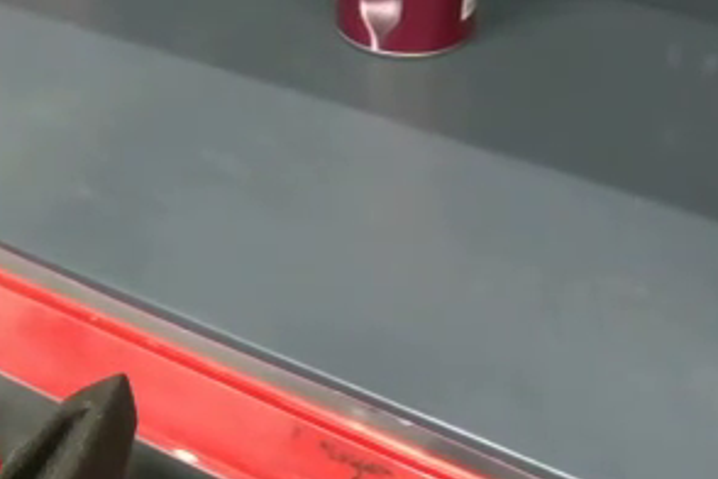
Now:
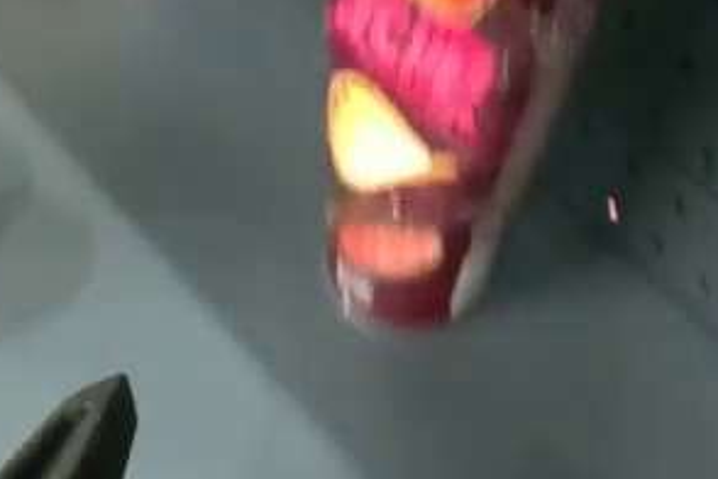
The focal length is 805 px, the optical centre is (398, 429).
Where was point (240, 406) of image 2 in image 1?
[321, 110]
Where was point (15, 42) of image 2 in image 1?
out of view
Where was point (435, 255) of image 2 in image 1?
out of view
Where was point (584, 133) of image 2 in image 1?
out of view
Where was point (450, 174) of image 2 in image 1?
out of view
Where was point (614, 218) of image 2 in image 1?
out of view
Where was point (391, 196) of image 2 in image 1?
out of view
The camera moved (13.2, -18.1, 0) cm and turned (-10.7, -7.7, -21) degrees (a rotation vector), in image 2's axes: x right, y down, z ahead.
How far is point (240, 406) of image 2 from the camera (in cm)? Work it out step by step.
In image 1: (321, 110)
Lens distortion: small
Without the rotation = (321, 110) rotated by (10.7, 7.7, 21) degrees = (587, -67)
Parallax in y = -67 - 406 = -473 px
Pixels from centre = -67 - 429 = -496 px
Depth = (focal length · move down - pixels from centre · move ahead) / parallax = (805 · (-18.1) - (-496) · 0) / (-473) = (-14570.5 - 0) / (-473) = -14570.5 / (-473) = 30.8 cm
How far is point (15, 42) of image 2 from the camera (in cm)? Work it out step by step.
In image 1: out of view, so can't triangulate
Depth ≈ 37.3 cm
